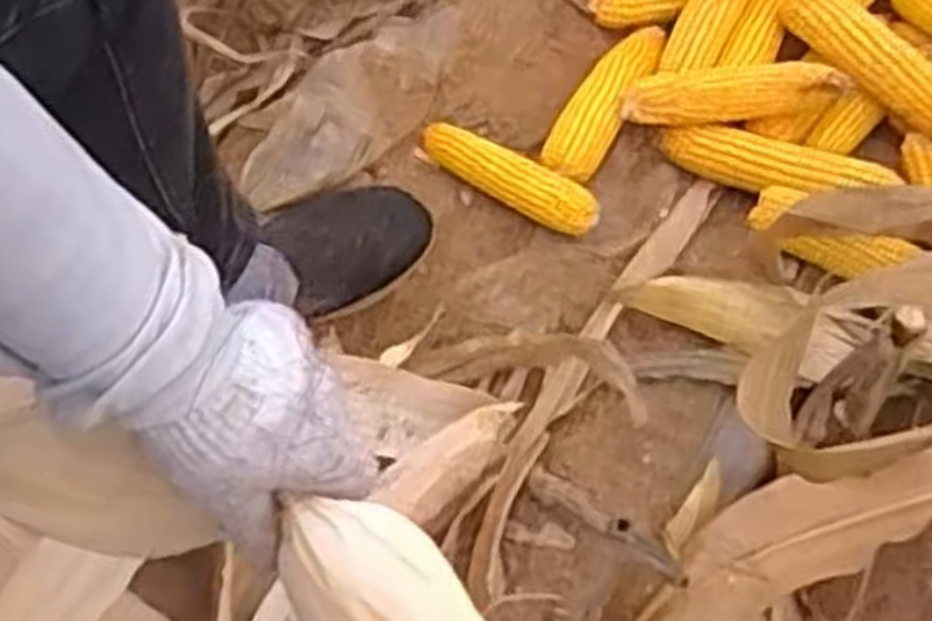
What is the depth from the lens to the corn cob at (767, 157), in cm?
95.0
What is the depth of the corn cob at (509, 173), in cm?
92.9
